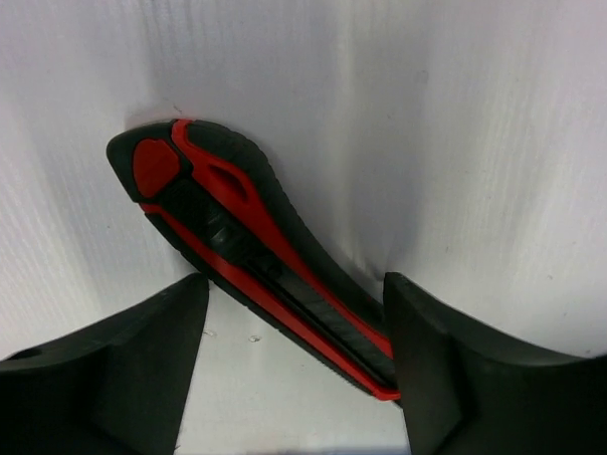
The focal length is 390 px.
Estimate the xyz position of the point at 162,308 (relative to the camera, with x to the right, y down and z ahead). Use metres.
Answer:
(-0.037, 0.022, 0.103)

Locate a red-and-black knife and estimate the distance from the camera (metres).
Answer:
(241, 226), 0.123 metres

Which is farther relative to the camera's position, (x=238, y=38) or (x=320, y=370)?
(x=320, y=370)

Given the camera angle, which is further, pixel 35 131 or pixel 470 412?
pixel 35 131

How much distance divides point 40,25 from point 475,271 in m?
0.166

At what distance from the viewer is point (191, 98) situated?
11.9 centimetres

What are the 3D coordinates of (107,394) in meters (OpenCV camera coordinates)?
(-0.038, 0.032, 0.075)

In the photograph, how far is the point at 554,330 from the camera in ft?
0.568

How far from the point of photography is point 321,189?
0.444 feet

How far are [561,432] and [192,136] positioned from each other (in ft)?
0.344

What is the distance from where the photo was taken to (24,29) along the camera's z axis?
0.109 m

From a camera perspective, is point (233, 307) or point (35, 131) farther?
point (233, 307)

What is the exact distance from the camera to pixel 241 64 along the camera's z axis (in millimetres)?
115

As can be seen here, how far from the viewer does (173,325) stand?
110 millimetres

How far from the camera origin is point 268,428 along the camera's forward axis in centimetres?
19.8

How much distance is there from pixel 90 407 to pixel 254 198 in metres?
0.068

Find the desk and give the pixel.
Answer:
(467, 110)

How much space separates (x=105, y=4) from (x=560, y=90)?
137 mm

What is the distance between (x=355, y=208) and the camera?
14.0 centimetres
